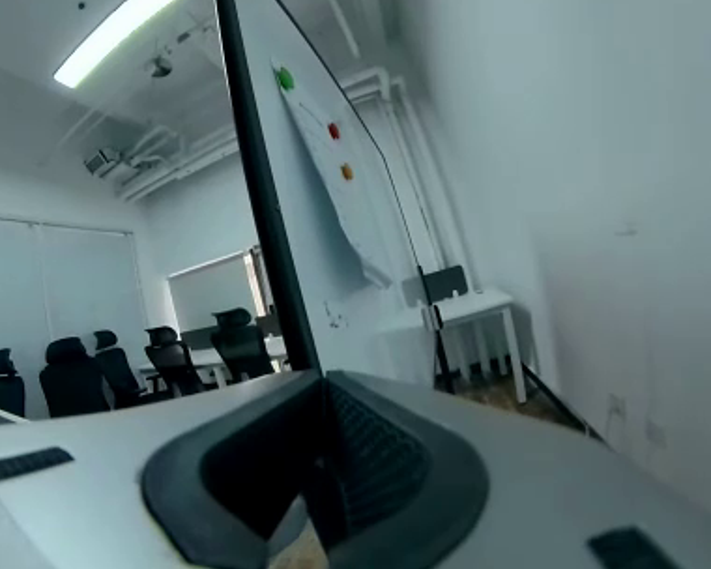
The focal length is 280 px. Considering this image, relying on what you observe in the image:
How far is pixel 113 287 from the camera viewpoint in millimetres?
2553

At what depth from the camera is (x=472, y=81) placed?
137.0 cm

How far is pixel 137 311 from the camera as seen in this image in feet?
9.246

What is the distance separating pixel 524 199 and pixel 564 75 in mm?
769

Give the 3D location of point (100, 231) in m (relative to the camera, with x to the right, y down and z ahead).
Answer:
(-2.929, -0.520, 2.450)

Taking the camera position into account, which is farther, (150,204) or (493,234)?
(150,204)

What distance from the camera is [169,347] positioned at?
2.127 m

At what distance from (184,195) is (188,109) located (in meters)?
1.079

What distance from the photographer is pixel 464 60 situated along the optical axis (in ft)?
4.334

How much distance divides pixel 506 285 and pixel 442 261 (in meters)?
0.590

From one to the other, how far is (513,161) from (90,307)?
3.862m

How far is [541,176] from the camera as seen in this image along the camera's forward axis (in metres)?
1.136

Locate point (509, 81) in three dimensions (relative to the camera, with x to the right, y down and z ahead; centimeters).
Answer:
(72.9, -87.7, 101.0)

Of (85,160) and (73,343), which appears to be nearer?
(73,343)

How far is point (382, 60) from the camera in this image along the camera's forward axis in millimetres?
2390

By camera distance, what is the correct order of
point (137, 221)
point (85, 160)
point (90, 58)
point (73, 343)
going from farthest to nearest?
point (137, 221) > point (85, 160) > point (73, 343) > point (90, 58)

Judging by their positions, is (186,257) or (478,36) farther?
(186,257)

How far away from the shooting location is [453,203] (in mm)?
2466

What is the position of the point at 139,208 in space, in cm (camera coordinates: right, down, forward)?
(-284.7, -92.9, 299.5)

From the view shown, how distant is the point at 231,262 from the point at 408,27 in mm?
3095

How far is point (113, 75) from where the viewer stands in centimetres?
167.5

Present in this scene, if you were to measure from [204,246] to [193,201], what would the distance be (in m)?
0.589

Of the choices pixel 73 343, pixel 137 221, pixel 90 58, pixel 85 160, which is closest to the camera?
pixel 90 58
